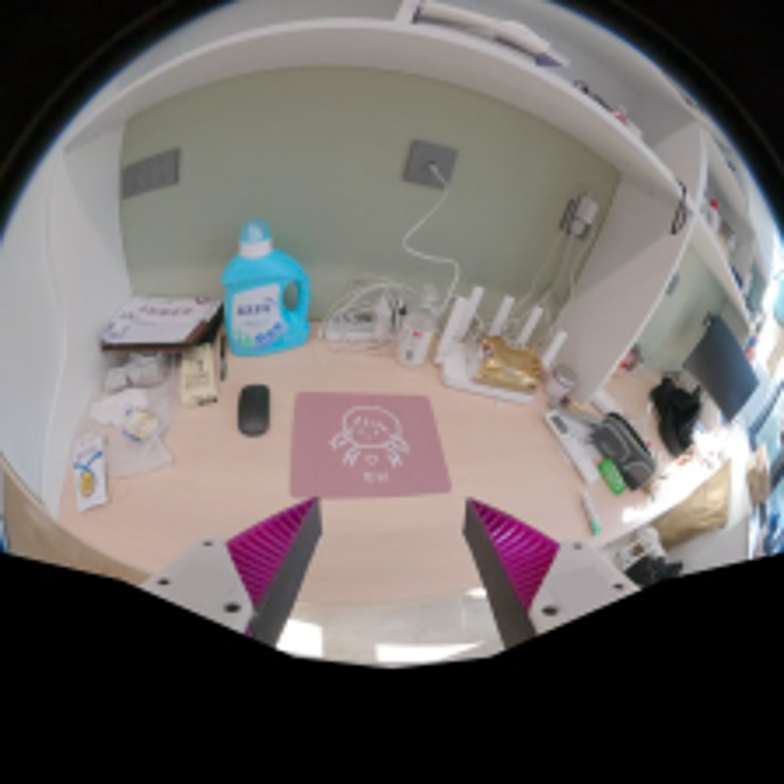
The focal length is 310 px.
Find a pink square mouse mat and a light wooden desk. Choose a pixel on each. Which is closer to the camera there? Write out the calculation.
Pink square mouse mat: at (365, 442), depth ~ 51.7 cm
Light wooden desk: at (211, 474), depth ~ 41.4 cm
Depths: 41.4 < 51.7
Closer: light wooden desk
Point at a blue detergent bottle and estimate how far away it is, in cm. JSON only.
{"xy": [260, 299], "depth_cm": 51.2}
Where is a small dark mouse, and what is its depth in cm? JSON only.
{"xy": [250, 407], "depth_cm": 48.8}
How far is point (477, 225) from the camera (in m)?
0.56
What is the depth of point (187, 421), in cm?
46.2
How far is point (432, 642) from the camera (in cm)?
90.4
